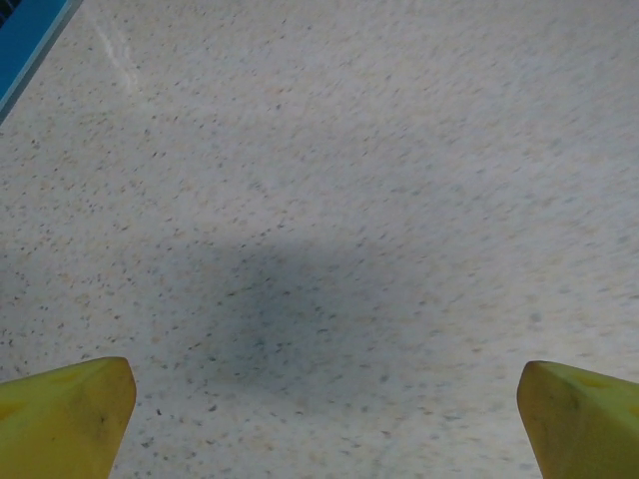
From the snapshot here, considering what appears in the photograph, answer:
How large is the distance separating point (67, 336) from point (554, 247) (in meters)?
0.299

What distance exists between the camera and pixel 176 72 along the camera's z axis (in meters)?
0.332

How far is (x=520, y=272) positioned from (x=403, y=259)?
0.071m

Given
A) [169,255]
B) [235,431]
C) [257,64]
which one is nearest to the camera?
[235,431]

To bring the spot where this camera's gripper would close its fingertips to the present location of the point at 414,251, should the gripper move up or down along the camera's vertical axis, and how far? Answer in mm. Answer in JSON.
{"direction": "up", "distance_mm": 26}

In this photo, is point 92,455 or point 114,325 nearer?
point 92,455

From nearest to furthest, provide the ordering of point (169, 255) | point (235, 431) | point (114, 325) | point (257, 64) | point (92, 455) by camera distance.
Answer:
point (92, 455)
point (235, 431)
point (114, 325)
point (169, 255)
point (257, 64)

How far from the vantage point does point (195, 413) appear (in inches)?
7.93

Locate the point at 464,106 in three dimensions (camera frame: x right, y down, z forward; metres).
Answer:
(0.114, -0.104, 0.303)

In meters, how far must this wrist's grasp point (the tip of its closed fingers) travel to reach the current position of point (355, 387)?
0.122

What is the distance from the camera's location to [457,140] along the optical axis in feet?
0.938

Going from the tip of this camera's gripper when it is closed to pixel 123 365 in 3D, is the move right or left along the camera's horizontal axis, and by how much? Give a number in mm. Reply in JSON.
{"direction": "left", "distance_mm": 47}

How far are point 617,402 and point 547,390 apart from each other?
1.4 cm

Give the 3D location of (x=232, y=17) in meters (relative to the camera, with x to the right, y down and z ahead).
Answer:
(-0.083, -0.212, 0.368)

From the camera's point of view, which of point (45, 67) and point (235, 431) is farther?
point (45, 67)

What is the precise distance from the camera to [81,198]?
270mm

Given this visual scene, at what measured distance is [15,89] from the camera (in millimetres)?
337

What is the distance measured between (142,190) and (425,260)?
0.199 m

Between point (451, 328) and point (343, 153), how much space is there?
0.142m

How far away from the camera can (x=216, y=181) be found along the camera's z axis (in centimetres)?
27.4

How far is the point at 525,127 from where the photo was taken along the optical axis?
0.290 metres

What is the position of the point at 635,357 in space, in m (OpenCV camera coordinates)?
(0.171, 0.064, 0.208)

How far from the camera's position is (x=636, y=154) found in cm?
27.5

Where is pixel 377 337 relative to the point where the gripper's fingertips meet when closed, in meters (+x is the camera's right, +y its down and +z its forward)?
(0.032, 0.021, 0.125)

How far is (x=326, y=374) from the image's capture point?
0.209 m

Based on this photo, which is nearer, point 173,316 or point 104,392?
point 104,392

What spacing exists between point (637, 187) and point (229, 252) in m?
0.278
